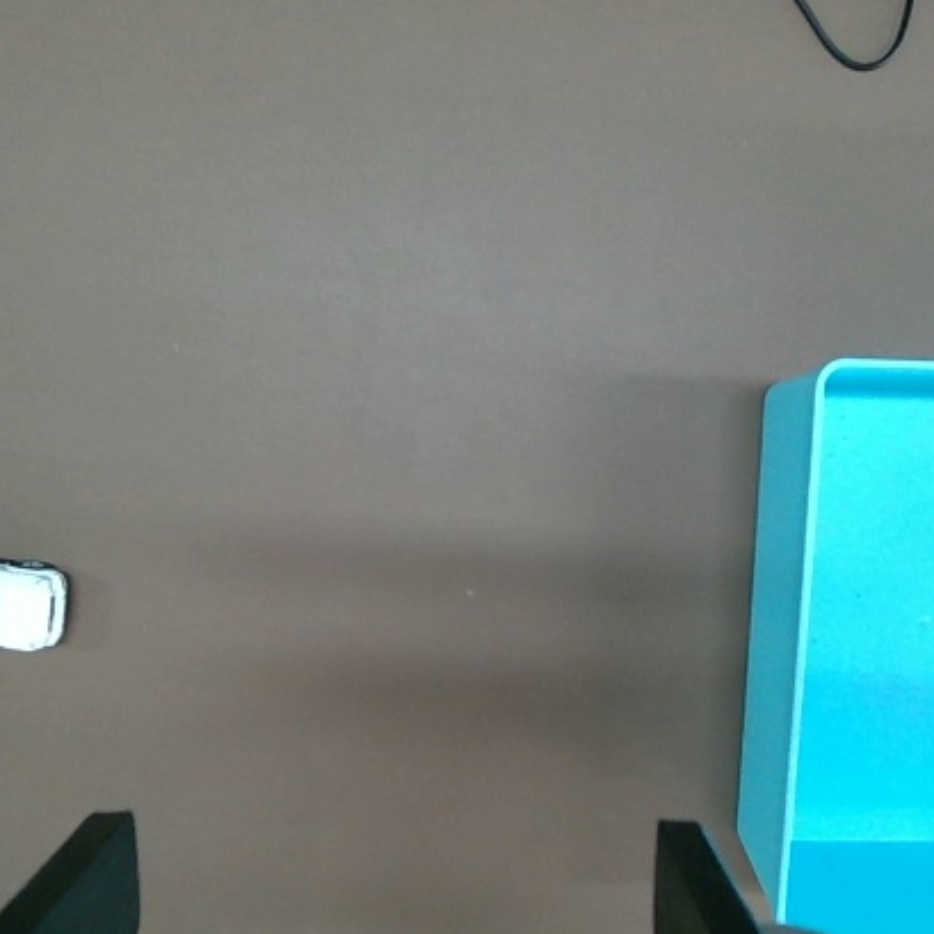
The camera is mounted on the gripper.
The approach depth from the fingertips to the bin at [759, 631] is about 0.371 meters.
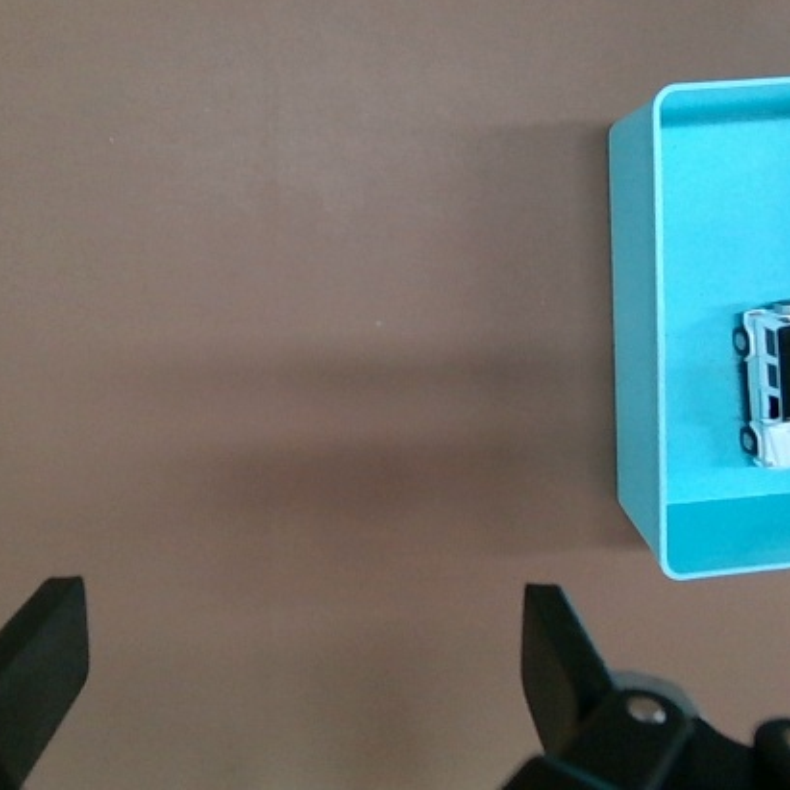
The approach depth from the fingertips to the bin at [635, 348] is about 0.356 meters.
